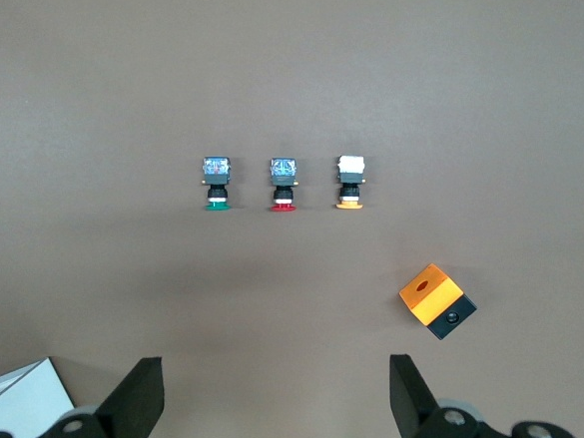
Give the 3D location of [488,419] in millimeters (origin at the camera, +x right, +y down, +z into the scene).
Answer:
(338, 345, 646)

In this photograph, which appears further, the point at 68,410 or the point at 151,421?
the point at 68,410

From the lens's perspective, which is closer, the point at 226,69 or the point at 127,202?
the point at 226,69

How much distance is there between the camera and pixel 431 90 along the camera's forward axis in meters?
0.558

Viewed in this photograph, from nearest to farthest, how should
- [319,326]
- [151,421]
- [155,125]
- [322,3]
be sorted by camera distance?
[151,421]
[322,3]
[155,125]
[319,326]

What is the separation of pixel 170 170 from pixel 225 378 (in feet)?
1.165

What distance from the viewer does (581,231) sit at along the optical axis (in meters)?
0.584

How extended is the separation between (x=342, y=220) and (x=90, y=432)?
515 mm

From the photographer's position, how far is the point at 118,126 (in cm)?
58.3

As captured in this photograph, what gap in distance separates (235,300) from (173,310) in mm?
103

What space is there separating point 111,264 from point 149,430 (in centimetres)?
53.2

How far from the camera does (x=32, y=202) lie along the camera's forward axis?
606mm

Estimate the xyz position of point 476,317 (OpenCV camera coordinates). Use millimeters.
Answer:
(300, 161, 616)

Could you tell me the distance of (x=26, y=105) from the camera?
58.2 centimetres

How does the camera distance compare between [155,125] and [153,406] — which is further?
[155,125]

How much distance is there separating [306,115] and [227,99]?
0.392ft

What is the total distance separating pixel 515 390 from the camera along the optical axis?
634 millimetres

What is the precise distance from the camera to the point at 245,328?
631 millimetres

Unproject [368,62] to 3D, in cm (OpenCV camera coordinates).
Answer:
(11.1, -22.6, 55.5)

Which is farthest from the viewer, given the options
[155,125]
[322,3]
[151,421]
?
[155,125]

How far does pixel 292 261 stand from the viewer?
2.000 feet

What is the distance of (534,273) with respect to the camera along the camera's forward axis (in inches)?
23.60

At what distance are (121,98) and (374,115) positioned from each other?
376 millimetres
